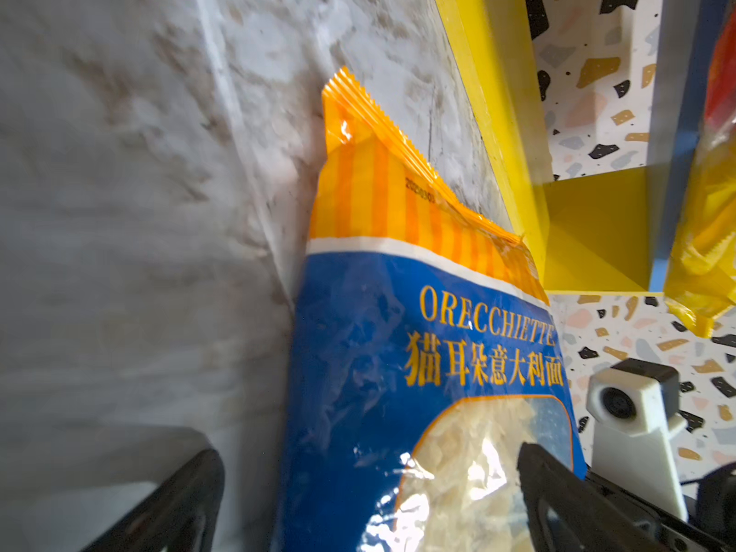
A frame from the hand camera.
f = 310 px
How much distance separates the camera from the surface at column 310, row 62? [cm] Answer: ~12.8cm
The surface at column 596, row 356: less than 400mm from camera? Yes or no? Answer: no
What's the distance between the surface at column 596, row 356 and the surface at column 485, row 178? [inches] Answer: ~28.9in
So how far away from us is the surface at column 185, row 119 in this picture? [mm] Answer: ~91mm
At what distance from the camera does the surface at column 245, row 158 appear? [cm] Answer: ~10.5cm
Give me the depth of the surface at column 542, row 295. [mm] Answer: ~201mm
